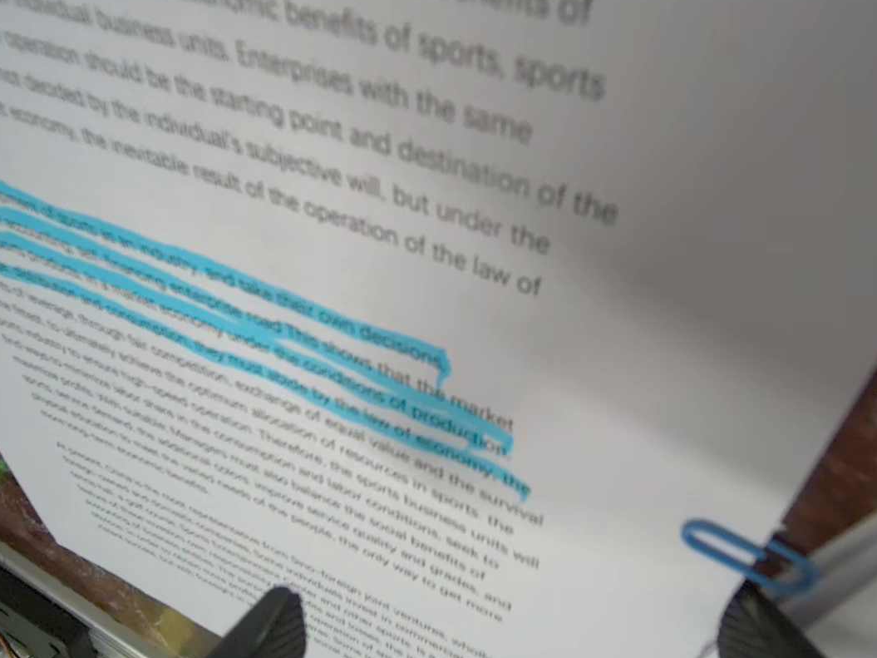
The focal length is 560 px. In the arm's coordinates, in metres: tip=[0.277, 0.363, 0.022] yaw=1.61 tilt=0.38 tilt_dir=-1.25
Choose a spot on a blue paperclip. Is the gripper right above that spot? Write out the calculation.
Blue paperclip: at (696, 526)
Spot straight below the gripper: (538, 543)
Error right in the picture ≈ 0.026 m
Error up in the picture ≈ 0.018 m
Picture right, in the arm's axes = (cos(yaw), sin(yaw)) = (cos(1.61), sin(1.61)) = (-0.039, 0.999)
Picture up, in the arm's axes = (-sin(yaw), cos(yaw)) = (-0.999, -0.039)
Move = error right * picture right + error up * picture up = 0.026 * (-0.039, 0.999) + 0.018 * (-0.999, -0.039) = (-0.019, 0.025) m
Target = tip + move = (0.277, 0.363) + (-0.019, 0.025) = (0.258, 0.388) m
Distance to move = sqrt((-0.019)^2 + 0.025^2) = 0.031 m
Lined up (within 0.02 m)? 0.031 >= 0.02, so no
